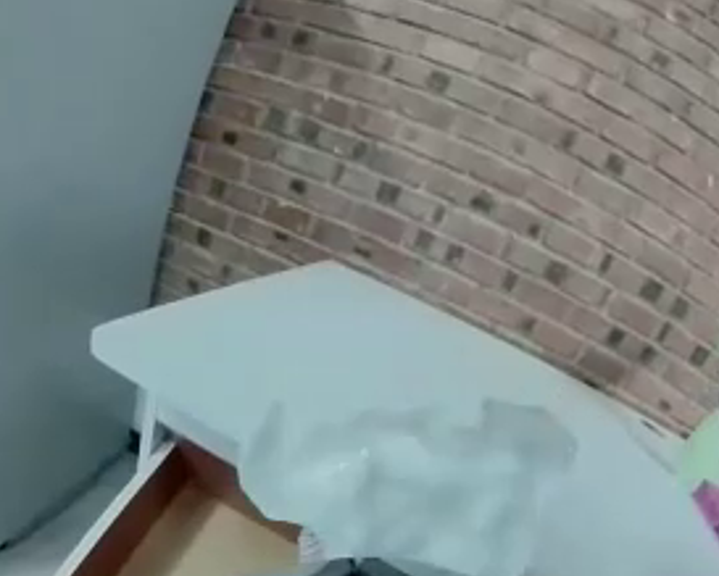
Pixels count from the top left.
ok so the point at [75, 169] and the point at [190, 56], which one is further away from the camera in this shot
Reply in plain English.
The point at [190, 56], it's more distant.

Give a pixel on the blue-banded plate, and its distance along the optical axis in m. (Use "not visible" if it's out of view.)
not visible

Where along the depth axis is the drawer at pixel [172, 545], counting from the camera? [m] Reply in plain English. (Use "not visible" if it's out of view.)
Approximately 0.375 m.

